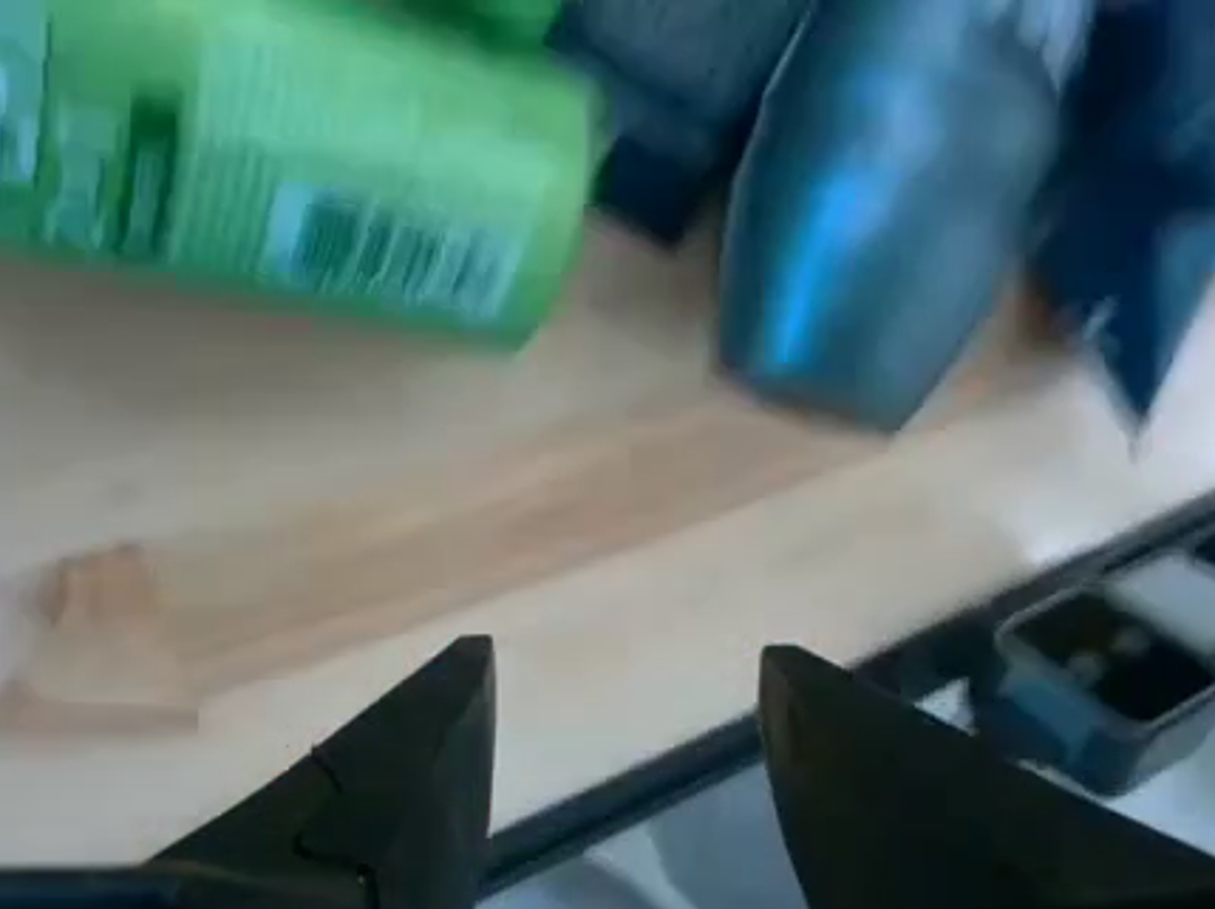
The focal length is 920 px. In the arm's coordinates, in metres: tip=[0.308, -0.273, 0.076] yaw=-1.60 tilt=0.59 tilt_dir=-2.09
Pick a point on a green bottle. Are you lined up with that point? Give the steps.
Green bottle: at (327, 157)
Going straight down, the gripper lands at: (420, 451)
Offset right in the image ≈ -0.017 m
Offset up in the image ≈ 0.054 m
Image right, in the arm's axes = (cos(yaw), sin(yaw)) = (cos(-1.60), sin(-1.60)) = (-0.029, -1.000)
Image up, in the arm's axes = (-sin(yaw), cos(yaw)) = (1.000, -0.029)
Move = offset right × image right + offset up × image up = -0.017 × (-0.029, -1.000) + 0.054 × (1.000, -0.029) = (0.054, 0.015) m
New position = tip + move = (0.308, -0.273) + (0.054, 0.015) = (0.362, -0.258) m
Distance to move = √(0.054² + 0.015²) = 0.056 m
Lined up (within 0.02 m)? 0.056 ≥ 0.02, so no
